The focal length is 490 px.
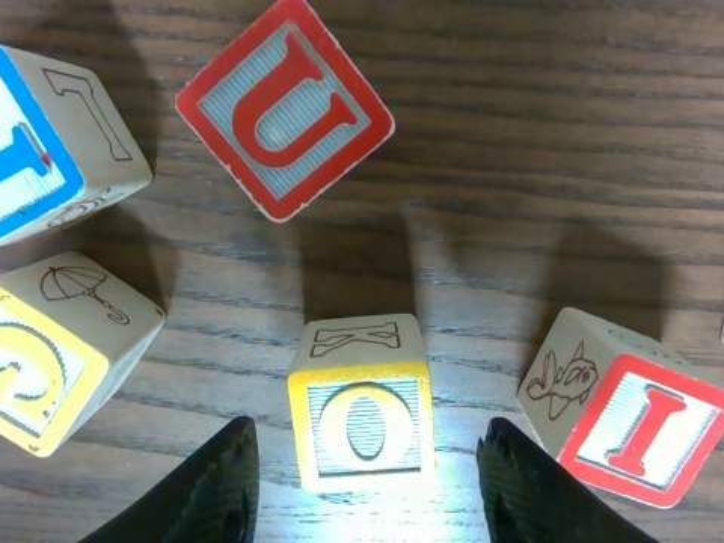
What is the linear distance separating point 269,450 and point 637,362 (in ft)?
0.321

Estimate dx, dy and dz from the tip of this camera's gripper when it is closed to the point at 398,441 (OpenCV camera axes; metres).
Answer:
(0.008, 0.002, 0.009)

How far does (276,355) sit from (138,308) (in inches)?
1.45

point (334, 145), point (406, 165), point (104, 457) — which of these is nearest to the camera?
point (334, 145)

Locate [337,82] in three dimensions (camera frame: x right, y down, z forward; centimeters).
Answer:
(-0.4, -3.4, 8.7)

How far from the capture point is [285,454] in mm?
140

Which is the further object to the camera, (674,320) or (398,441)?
(674,320)

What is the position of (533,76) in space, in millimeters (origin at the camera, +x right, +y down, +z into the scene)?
(40, -46, 114)

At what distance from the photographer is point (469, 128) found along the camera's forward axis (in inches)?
4.61

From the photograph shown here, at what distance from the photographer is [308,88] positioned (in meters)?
0.087

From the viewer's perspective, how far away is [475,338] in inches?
5.12

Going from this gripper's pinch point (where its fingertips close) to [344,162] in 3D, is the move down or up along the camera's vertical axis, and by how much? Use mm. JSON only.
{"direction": "up", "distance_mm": 54}

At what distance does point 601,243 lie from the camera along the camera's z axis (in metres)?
0.123

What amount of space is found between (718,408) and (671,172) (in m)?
0.056

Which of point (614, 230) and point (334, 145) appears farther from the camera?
point (614, 230)

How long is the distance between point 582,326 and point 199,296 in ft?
0.315

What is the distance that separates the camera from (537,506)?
0.210 ft

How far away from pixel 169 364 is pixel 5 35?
0.088 metres

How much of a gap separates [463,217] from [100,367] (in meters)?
0.089

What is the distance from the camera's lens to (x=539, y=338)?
5.11 inches

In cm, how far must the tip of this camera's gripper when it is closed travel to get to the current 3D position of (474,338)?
4.9

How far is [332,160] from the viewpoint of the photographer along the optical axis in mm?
90

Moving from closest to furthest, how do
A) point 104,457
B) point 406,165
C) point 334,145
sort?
point 334,145
point 406,165
point 104,457

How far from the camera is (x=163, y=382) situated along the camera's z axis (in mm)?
135

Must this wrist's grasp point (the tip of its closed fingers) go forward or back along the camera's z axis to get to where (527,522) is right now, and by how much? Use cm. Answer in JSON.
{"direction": "back", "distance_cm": 3.2}

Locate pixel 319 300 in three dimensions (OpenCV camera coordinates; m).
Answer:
(-0.011, 0.008, 0.128)

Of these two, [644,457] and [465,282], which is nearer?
[644,457]
